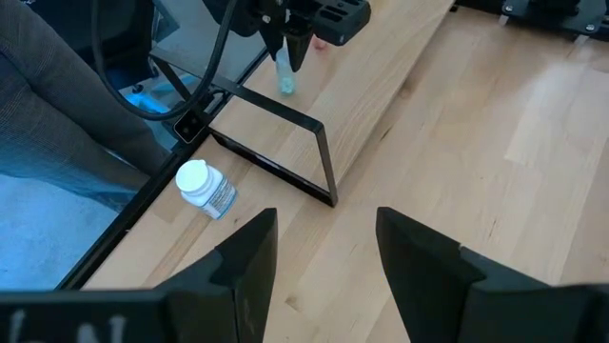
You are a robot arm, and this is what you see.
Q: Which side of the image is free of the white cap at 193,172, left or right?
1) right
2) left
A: 1) right
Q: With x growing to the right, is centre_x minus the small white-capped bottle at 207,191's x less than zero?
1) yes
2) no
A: 2) no
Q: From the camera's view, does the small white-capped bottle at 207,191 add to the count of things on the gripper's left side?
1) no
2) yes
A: 2) yes
